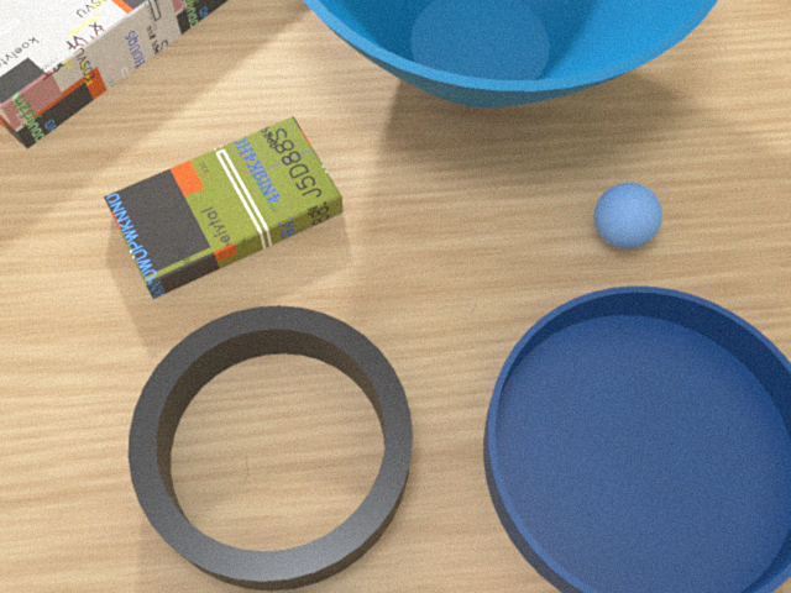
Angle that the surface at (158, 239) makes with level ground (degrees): 0
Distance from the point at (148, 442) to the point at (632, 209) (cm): 19.3
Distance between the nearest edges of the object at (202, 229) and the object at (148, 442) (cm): 3.0
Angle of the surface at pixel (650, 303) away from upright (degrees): 1
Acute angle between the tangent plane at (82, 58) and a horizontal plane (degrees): 89
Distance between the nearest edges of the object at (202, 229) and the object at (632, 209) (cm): 9.9
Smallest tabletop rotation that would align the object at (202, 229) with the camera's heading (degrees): 59
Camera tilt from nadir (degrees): 25
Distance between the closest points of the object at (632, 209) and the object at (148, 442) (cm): 10.1
